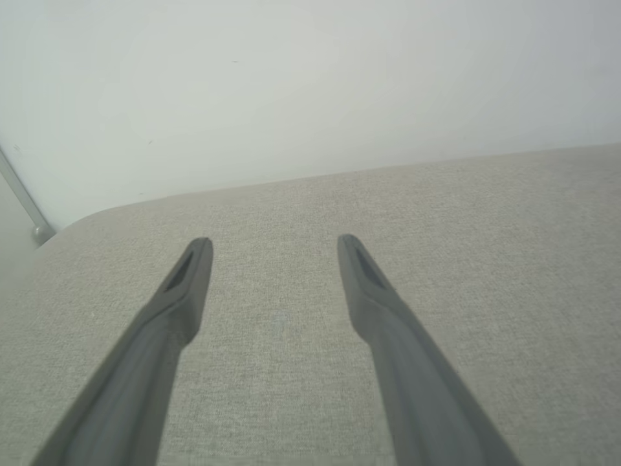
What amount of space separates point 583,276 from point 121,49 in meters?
0.716

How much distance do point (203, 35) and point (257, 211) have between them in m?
0.362

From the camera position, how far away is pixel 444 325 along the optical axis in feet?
0.738

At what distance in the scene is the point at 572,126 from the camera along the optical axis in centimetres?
61.6

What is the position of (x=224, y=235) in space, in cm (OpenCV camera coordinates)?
(-9.8, 0.2, 35.3)

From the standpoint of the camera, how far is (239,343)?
0.231 meters

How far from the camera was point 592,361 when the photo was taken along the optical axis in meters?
0.195

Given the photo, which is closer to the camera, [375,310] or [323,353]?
[375,310]

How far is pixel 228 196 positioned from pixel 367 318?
40.1 cm

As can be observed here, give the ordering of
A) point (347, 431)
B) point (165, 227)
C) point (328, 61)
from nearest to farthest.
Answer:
point (347, 431) → point (165, 227) → point (328, 61)

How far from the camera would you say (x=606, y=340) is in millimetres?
204

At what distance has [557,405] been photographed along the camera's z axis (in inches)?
7.07

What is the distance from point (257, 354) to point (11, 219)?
0.780 metres

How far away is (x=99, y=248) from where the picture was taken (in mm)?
372

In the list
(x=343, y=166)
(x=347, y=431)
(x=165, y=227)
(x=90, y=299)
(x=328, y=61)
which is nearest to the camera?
(x=347, y=431)

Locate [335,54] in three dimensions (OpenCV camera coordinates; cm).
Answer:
(4.3, -31.1, 54.0)

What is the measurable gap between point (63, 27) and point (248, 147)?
15.20 inches

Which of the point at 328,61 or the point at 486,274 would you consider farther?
the point at 328,61

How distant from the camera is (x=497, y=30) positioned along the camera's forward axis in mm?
524

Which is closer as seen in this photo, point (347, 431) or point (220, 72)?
point (347, 431)

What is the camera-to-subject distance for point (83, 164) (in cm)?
65.6

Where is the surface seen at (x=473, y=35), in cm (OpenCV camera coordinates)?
(27.5, -33.3, 52.7)

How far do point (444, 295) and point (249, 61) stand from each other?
1.668 feet
